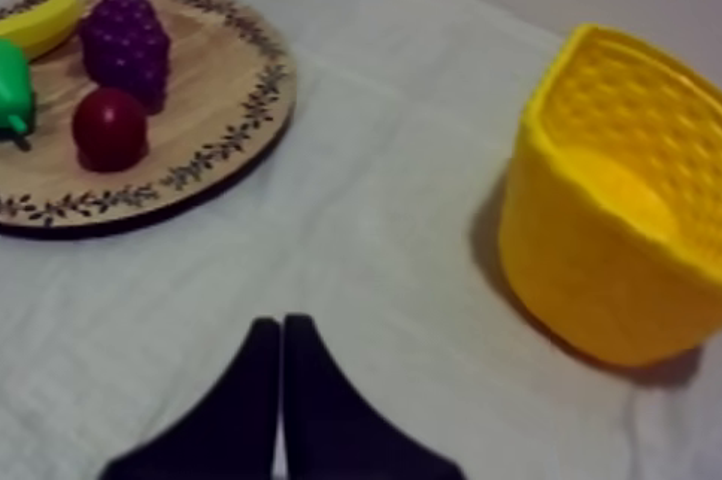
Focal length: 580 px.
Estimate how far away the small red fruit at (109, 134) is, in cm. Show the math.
Physical span ≈ 4.9 cm
Endpoints: (109, 88), (109, 170)
Span in the image = 170 - 88 = 82 px
Depth = focal length * physical span / span in the image = 580 * 4.9 / 82 = 34.7 cm
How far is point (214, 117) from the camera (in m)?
0.38
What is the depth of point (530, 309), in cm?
31.3
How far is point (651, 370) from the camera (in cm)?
30.4
